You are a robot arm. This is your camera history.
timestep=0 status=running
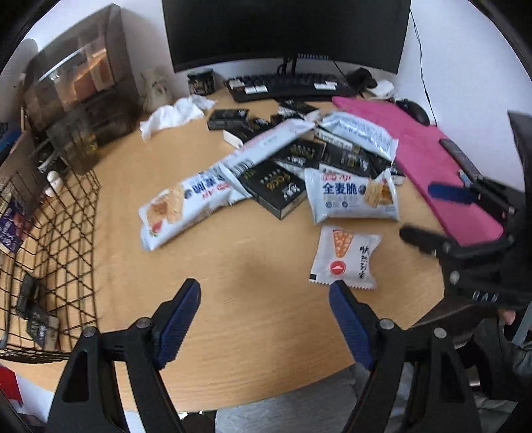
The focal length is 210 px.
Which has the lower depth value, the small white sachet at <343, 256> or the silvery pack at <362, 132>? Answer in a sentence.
Measured from the camera, the closer of the small white sachet at <343, 256> and the silvery pack at <362, 132> is the small white sachet.
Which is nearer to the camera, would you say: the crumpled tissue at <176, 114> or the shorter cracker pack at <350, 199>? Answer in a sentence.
In this photo, of the crumpled tissue at <176, 114> and the shorter cracker pack at <350, 199>, the one closer to the camera is the shorter cracker pack.
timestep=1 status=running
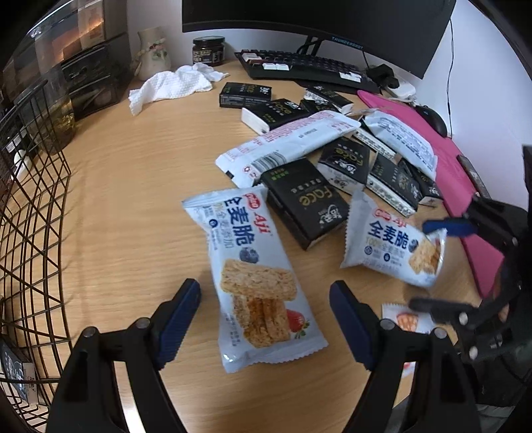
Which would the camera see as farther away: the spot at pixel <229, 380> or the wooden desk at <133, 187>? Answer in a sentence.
As for the spot at pixel <229, 380> and the wooden desk at <133, 187>, the farther away is the wooden desk at <133, 187>.
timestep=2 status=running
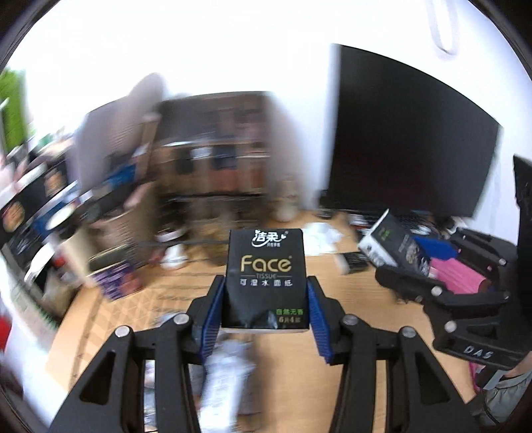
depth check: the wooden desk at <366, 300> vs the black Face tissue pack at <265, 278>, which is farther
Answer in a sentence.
Seen from the camera, of the wooden desk at <366, 300> and the black Face tissue pack at <265, 278> the further one is the wooden desk.
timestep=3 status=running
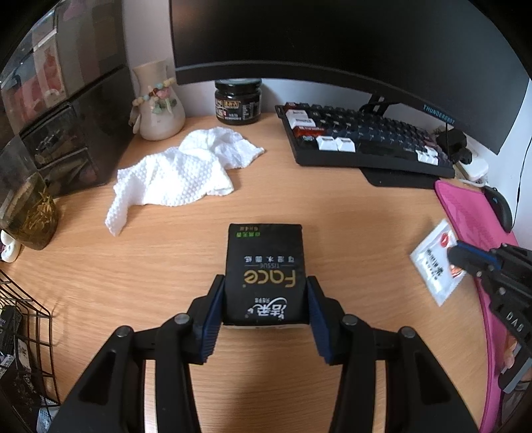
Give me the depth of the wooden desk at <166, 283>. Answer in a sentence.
Relative to the camera, the wooden desk at <166, 283> sits at a depth of 131 mm.
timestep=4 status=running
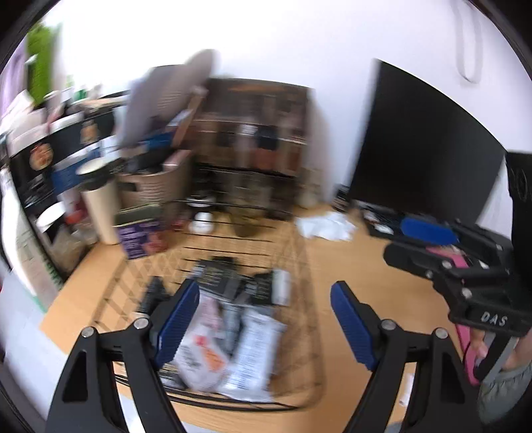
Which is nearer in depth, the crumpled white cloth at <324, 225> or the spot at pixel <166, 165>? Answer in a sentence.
In the depth comparison of the crumpled white cloth at <324, 225> and the spot at pixel <166, 165>, the closer one is the spot at pixel <166, 165>.
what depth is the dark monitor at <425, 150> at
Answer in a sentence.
As far as I can tell, the dark monitor at <425, 150> is 326 mm from the camera.
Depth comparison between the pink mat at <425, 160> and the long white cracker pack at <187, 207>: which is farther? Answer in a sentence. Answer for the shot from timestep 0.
Between the pink mat at <425, 160> and the long white cracker pack at <187, 207>, the more distant from the lens is the pink mat.
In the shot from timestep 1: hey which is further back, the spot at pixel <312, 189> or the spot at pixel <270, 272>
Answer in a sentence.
In terms of distance to the camera, between the spot at pixel <312, 189> and the spot at pixel <270, 272> the larger belongs to the spot at pixel <312, 189>.
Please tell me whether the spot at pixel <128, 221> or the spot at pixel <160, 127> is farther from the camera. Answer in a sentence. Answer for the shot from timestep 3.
Of the spot at pixel <128, 221> and the spot at pixel <160, 127>, the more remote from the camera is the spot at pixel <160, 127>.
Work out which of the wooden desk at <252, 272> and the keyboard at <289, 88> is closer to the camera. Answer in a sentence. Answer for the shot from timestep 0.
Of the wooden desk at <252, 272> and the keyboard at <289, 88>, the lower depth value goes to the wooden desk.
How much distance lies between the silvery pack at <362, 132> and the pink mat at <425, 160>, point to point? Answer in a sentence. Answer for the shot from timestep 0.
In the real scene, the silvery pack at <362, 132> and the pink mat at <425, 160> are separated by 166 mm, point to point.
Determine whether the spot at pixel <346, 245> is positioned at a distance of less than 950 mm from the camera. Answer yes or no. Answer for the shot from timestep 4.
Yes
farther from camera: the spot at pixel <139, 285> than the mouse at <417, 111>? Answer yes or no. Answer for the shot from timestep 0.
No
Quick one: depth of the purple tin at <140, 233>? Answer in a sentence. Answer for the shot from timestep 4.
The distance between the camera and the purple tin at <140, 233> comes out to 314 mm.
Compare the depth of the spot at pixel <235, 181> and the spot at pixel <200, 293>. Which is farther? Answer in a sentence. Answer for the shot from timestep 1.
Comparing how far the spot at pixel <235, 181> and the spot at pixel <200, 293> are from the camera, the farther is the spot at pixel <235, 181>.
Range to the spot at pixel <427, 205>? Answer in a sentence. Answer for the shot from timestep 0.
Along the camera's viewing axis, the spot at pixel <427, 205> is 212 mm out.
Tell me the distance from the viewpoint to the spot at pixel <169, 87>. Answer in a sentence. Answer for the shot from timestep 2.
The distance from the camera to the spot at pixel <169, 87> is 382 mm.
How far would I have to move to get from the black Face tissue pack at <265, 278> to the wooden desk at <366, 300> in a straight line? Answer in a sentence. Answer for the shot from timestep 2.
The distance of the black Face tissue pack at <265, 278> from the wooden desk at <366, 300> is about 303 mm.
